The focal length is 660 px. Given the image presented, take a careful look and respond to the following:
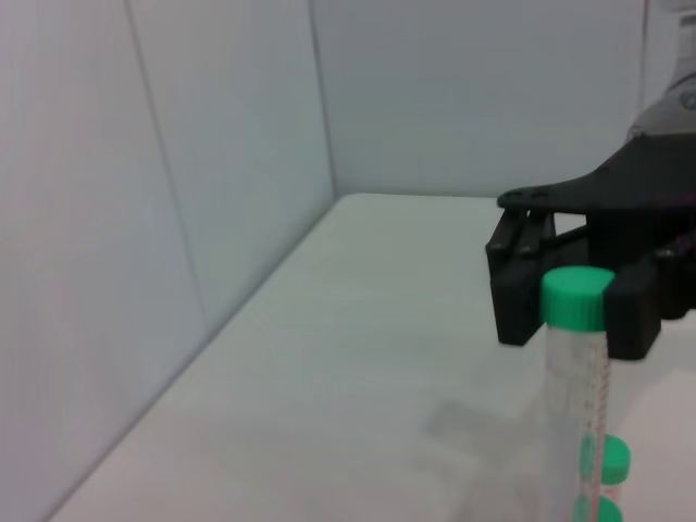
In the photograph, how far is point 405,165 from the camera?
89.2 centimetres

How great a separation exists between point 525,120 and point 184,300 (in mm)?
484

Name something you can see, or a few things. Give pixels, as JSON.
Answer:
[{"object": "test tube", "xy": [576, 393]}]

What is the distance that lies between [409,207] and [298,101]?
19.9 centimetres

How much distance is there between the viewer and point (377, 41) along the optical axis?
824 millimetres

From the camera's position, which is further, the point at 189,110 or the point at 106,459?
the point at 189,110

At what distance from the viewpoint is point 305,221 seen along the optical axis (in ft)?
2.73

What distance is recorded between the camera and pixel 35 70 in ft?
1.34

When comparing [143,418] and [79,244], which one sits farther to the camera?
[143,418]

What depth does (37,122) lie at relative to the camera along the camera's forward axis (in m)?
0.41

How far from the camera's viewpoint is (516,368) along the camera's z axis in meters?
0.54

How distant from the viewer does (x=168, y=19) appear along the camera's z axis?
1.757 ft

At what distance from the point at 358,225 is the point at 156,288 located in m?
0.34

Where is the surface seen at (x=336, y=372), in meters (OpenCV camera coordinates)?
(-0.003, 0.092, 0.556)

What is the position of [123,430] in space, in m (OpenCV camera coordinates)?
(-0.166, 0.127, 0.509)

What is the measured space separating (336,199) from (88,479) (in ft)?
1.82

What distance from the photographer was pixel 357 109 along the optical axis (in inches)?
34.34

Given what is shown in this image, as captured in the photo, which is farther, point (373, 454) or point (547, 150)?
point (547, 150)
